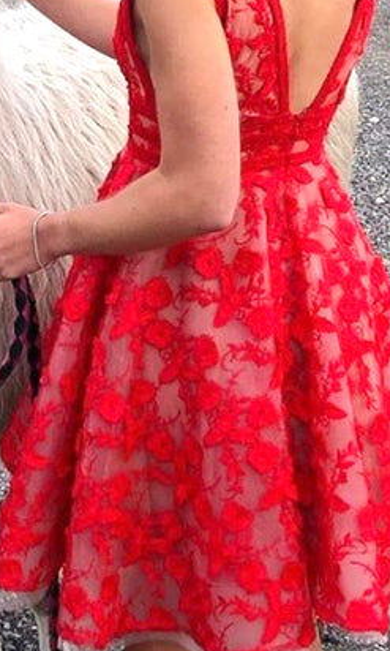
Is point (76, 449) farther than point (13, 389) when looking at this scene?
No

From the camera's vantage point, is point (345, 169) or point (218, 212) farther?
point (345, 169)

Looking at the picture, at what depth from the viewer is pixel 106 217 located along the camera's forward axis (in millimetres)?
1685

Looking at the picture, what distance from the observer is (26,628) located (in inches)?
115

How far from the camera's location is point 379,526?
1859 millimetres

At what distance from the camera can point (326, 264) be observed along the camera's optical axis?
1.80 metres

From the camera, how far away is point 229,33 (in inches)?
64.5

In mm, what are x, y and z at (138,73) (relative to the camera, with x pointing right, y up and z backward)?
(-69, 307, -1728)

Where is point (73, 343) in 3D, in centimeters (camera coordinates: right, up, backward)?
(-16, -2, -187)

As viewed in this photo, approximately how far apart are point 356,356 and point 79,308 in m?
0.36

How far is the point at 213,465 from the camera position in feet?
5.82

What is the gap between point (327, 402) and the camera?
178 cm

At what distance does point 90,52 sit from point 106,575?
1129 mm

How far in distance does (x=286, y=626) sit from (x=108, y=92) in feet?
3.63

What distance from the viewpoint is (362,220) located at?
4.92 m

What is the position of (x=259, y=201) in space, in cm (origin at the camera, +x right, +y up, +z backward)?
(8, 15, -176)

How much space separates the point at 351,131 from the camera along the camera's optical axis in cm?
296

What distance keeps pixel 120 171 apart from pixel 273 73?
0.28 meters

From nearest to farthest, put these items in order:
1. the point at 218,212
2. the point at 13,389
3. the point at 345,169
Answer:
the point at 218,212 < the point at 13,389 < the point at 345,169

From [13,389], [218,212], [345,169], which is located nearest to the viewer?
[218,212]

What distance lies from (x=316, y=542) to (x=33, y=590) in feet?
1.31

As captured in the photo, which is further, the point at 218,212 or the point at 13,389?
the point at 13,389

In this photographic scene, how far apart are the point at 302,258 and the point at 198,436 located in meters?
0.26
